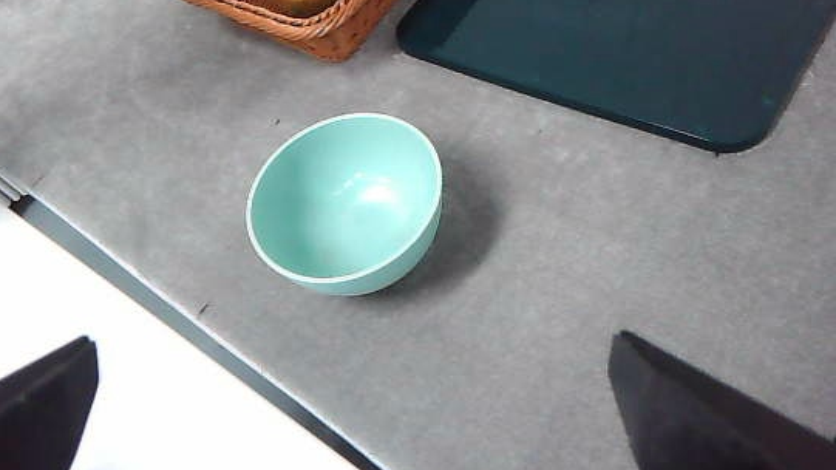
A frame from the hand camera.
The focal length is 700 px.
Taken left-right from the claw, the mint-green glossy bowl at (346, 203) is located 0.2in left.
For the fingertips to be even with the mint-green glossy bowl at (346, 203), the arm must advance 12.8in.
